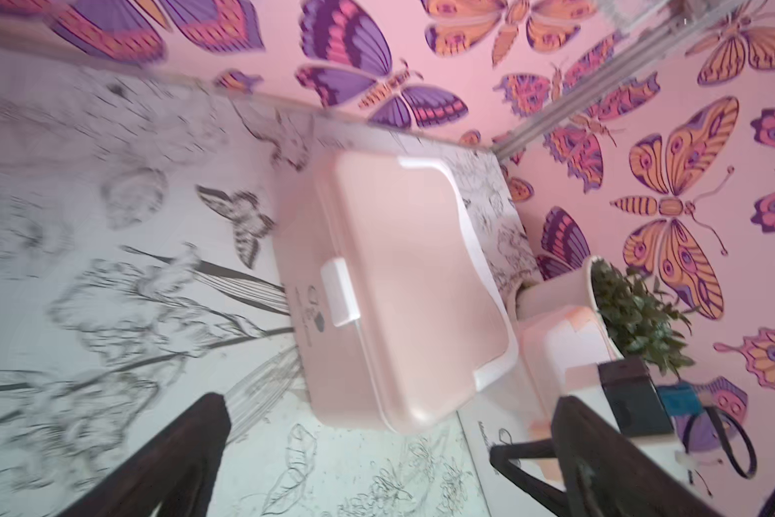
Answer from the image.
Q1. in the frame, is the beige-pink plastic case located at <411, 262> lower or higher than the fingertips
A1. Higher.

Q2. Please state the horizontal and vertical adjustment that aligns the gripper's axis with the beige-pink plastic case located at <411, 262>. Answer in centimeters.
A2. 1.6 cm right, then 6.6 cm down.

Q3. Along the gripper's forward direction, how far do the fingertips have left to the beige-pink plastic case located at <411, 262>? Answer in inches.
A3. Approx. 7.0 in.

